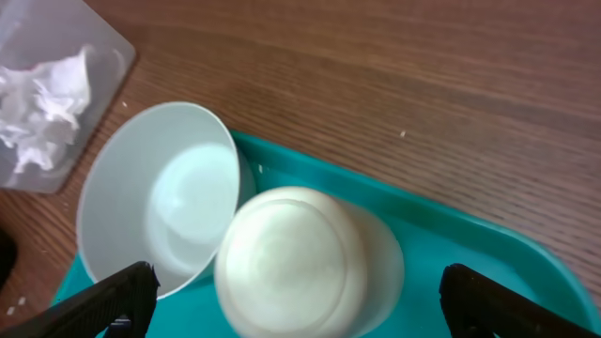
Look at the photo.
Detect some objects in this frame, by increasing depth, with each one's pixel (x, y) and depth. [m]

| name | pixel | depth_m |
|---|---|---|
| white lidded jar | [292, 261] | 0.101 |
| teal tray | [432, 236] | 0.165 |
| clear plastic container | [33, 32] | 0.225 |
| white plastic cup | [165, 191] | 0.231 |
| crumpled white tissue | [40, 106] | 0.265 |

